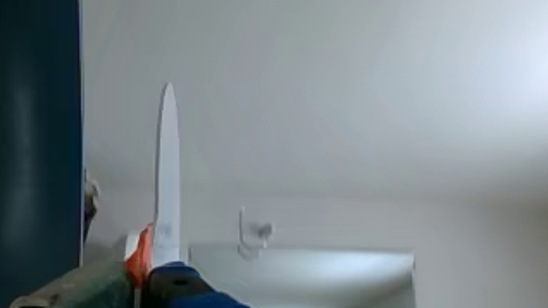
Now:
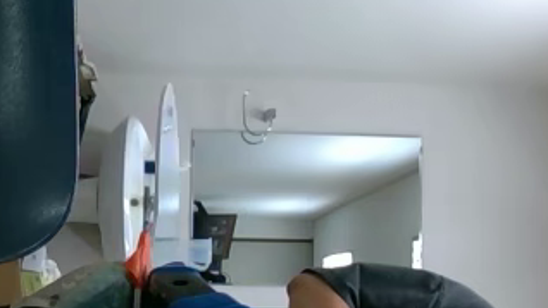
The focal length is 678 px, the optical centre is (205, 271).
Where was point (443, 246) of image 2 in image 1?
out of view
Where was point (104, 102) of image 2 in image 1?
[104, 218]
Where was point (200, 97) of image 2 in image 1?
[198, 212]
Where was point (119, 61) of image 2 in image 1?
[121, 178]
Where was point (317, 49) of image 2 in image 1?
[311, 169]
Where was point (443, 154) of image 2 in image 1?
[436, 269]
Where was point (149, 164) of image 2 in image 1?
hidden
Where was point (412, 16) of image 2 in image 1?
[400, 140]
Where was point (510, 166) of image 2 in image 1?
[502, 281]
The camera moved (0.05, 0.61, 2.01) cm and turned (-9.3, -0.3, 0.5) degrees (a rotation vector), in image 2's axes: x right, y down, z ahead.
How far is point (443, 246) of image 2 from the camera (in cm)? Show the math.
Same point in image 1: out of view, so can't triangulate
Depth ≈ 249.1 cm
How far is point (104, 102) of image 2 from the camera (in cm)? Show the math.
Same point in image 1: (104, 218)
Lens distortion: small
Corrected for the turn = (104, 218) rotated by (9.3, 0.3, -0.5) degrees = (104, 106)
Shift in y = 106 − 102 = 4 px, too small to triangulate
Depth ≈ 256.8 cm
